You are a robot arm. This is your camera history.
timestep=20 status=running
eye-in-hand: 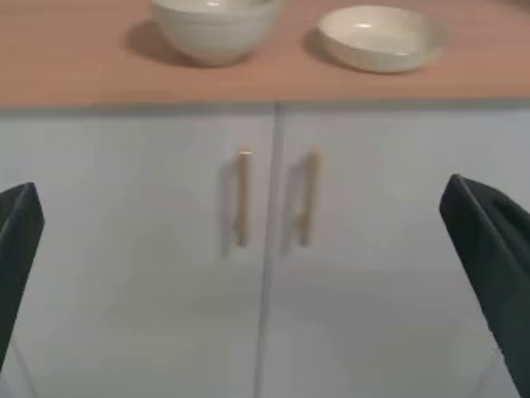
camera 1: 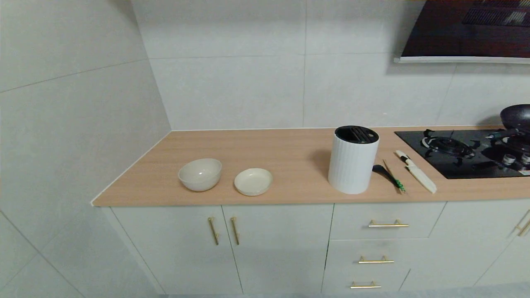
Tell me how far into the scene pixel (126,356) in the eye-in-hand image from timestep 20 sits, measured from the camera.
Approximately 840 mm

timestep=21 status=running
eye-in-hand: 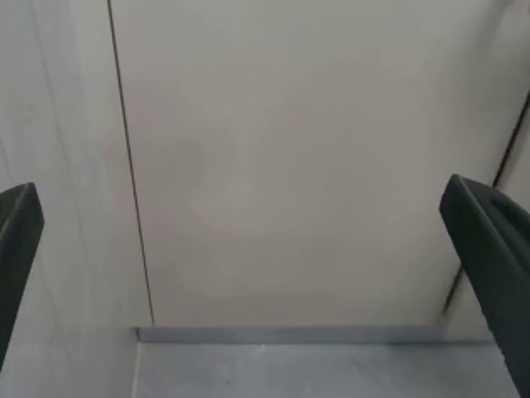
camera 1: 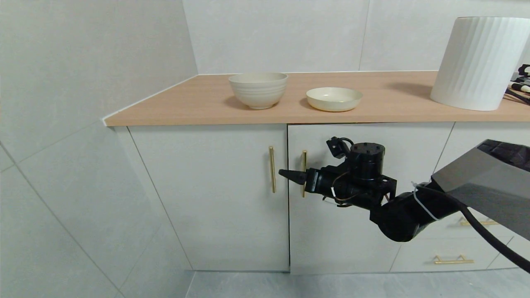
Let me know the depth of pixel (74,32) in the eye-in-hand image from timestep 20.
Approximately 627 mm

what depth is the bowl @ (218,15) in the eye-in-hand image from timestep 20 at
Approximately 518 mm

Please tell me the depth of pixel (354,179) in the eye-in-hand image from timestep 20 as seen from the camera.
Approximately 660 mm

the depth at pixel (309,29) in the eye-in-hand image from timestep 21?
Approximately 489 mm

